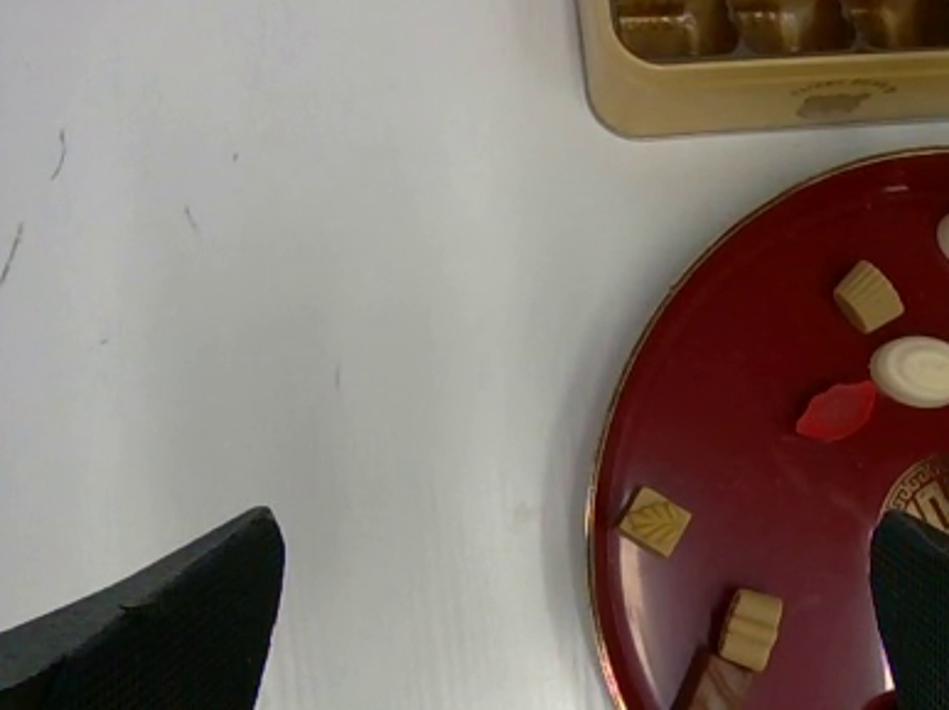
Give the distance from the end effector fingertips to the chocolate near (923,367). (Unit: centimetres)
26 cm

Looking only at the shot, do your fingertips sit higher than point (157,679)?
yes

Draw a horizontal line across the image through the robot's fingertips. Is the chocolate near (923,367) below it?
no

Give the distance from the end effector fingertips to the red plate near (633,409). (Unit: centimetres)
21 cm

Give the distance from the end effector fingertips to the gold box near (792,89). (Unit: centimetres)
26 cm

